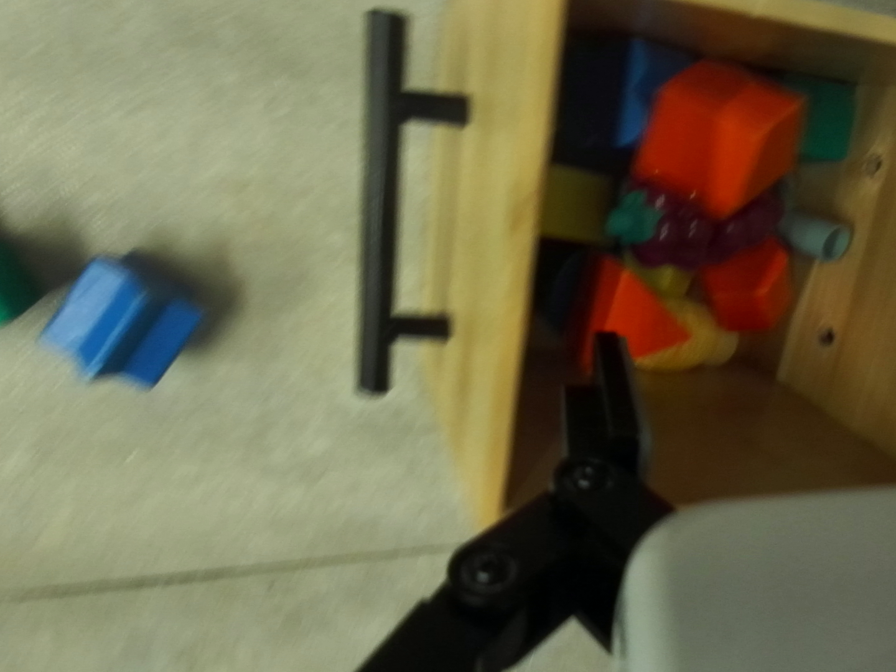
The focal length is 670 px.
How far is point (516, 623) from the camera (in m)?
0.10
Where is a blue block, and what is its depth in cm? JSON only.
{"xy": [123, 323], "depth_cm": 24.6}
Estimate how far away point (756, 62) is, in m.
0.26
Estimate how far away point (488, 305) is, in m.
0.18
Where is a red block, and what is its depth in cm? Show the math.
Position in the image: (745, 283)
Edge pixels: (712, 309), (788, 274)
Apparent size = sqrt((788 - 712)**2 + (309 - 274)**2) = 84 px
True size ~ 3.5 cm
Distance = focal length * true size / apparent size = 670 * 3.5 / 84 = 27.9 cm
